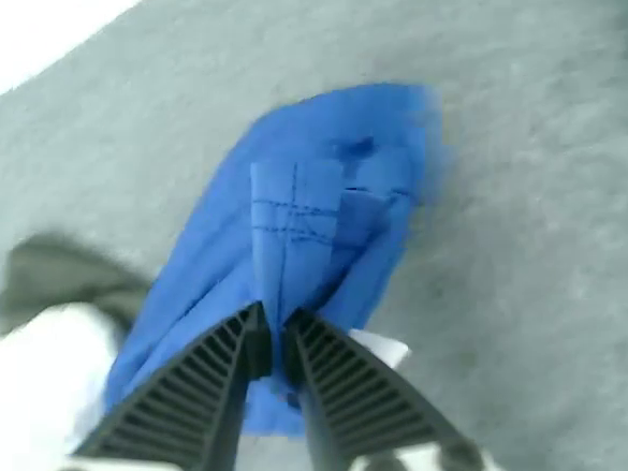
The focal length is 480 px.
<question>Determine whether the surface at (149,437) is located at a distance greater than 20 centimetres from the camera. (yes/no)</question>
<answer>No</answer>
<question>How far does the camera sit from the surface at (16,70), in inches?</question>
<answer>15.9 inches</answer>
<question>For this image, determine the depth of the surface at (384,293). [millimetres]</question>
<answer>317 millimetres</answer>
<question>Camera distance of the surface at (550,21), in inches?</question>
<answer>13.0 inches</answer>
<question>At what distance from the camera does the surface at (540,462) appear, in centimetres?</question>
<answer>28.2 centimetres</answer>
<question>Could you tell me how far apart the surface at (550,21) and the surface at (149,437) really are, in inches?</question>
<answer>14.1 inches</answer>
